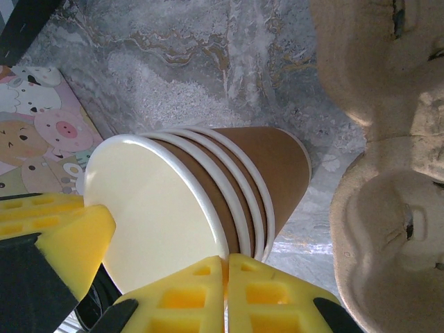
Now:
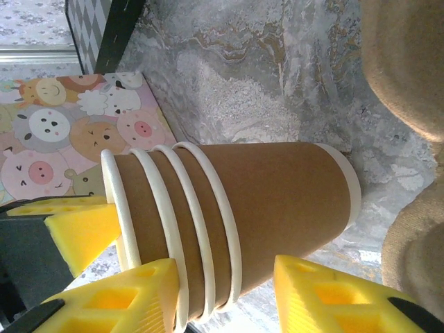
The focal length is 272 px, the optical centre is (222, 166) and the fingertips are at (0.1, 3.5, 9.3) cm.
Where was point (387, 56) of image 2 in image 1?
[335, 68]
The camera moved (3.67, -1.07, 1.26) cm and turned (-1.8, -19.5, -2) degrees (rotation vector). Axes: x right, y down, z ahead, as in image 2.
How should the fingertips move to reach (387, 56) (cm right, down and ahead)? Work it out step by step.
Match in image 1: (335, 68)
Lens distortion: small
With the camera's turn undone = (335, 68) rotated by (1.8, 19.5, 2) degrees = (475, 39)
Shift in x = 475 − 387 = 88 px
Pixels from centre = 475 − 222 = 253 px
Depth = (focal length × move right − pixels from centre × move ahead) / shift = (272 × 3.67 − 253 × 1.26) / 88 = (998.24 − 318.78) / 88 = 679.46 / 88 = 7.7 cm
Right of the camera = (x − centre x) × depth / focal length = (387 − 222) × 7.7 / 272 = 4.7 cm
Down from the camera = (y − centre y) × depth / focal length = (56 − 166) × 7.7 / 272 = -3.1 cm
Offset = (right, down, depth) − fingertips = (4.7, -3.1, 7.7) − (0.1, 3.5, 9.3) = (4.6, -6.6, -1.6) cm
Between the fingers? no
